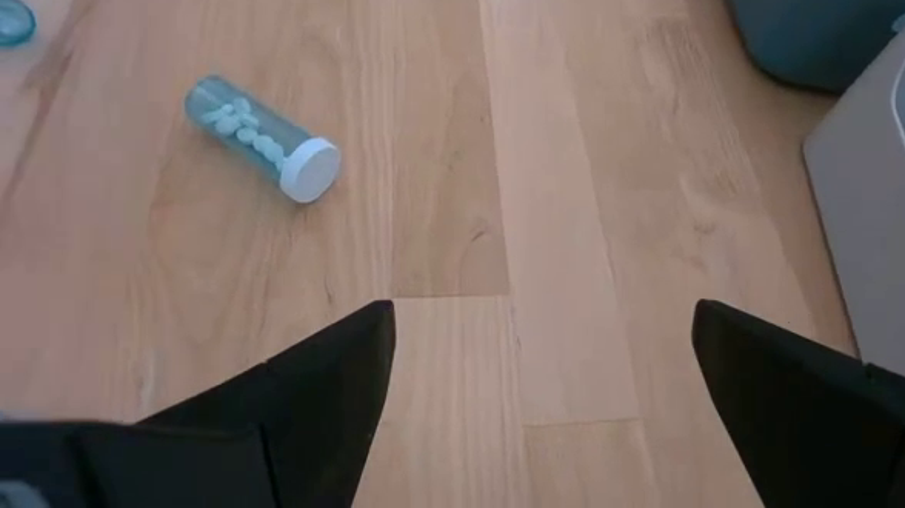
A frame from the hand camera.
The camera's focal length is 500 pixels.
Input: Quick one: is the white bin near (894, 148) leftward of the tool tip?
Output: no
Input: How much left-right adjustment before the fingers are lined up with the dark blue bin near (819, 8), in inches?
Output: 6.1 right
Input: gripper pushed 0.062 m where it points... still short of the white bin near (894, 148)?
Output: yes
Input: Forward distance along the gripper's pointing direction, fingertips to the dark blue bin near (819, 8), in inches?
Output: 7.2
